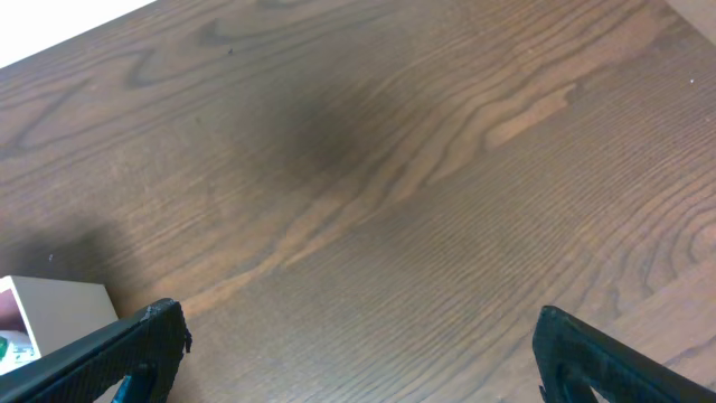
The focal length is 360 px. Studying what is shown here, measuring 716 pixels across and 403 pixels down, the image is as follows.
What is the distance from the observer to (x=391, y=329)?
0.306 metres

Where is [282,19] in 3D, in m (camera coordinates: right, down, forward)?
(-0.081, -0.203, 0.406)

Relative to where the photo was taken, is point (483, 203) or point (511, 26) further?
point (511, 26)

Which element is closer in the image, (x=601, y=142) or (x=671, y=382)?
(x=671, y=382)

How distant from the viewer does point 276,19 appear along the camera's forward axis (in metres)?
0.406

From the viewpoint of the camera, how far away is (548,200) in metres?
0.337

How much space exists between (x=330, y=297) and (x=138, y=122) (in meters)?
0.265

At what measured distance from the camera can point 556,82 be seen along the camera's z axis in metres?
0.376

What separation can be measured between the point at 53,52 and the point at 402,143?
0.397 meters

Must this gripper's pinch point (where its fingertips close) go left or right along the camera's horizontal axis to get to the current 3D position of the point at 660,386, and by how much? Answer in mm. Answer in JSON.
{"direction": "right", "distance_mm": 49}

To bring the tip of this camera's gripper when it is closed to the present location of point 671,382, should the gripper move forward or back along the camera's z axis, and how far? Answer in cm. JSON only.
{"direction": "back", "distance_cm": 3.6}

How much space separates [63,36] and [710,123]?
27.10 inches

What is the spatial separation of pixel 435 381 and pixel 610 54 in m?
0.380

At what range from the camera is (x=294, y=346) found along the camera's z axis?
0.303 m

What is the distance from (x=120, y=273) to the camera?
0.324 meters

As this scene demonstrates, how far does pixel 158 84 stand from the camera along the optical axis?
1.256 feet

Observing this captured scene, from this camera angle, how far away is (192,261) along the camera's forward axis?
32.6cm

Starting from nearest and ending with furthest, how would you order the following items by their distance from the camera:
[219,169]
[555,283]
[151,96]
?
[555,283], [219,169], [151,96]

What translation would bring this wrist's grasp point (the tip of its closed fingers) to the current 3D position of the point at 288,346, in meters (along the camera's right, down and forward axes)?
(-0.056, 0.088, 0.209)

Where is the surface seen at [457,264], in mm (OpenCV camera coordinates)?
(90, 57, 321)

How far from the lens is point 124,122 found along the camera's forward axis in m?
0.370

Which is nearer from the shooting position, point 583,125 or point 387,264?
point 387,264

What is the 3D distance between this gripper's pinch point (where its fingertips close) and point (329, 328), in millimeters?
226

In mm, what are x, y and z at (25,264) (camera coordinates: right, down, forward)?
(-300, 59, 327)

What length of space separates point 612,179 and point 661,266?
0.086 meters

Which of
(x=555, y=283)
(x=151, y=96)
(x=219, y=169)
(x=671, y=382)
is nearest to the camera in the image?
(x=671, y=382)

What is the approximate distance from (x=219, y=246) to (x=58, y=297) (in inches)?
4.65
